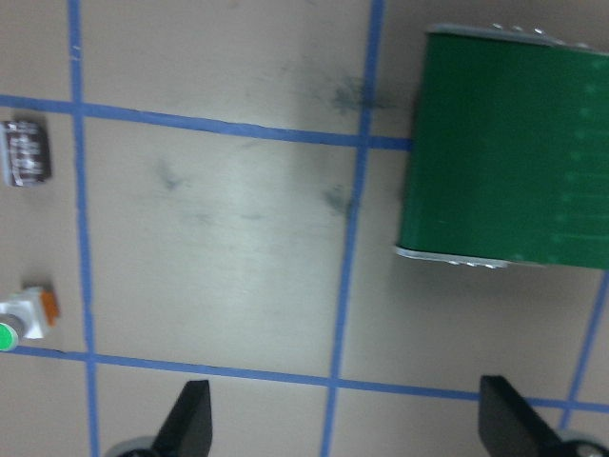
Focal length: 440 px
How far must the arm move sideways so the gripper is aligned with the capacitor near x=26, y=153 in cm? Tell me briefly.
Roughly 25 cm to the left for the capacitor near x=26, y=153.
How far forward along the gripper's axis does the capacitor near x=26, y=153 sit relative to the gripper's fingertips in cm? Tell me briefly.
22 cm forward.
For alignment with the capacitor near x=26, y=153, how much vertical motion in the tool frame does the gripper need in cm? Tell me briefly.
10 cm up.
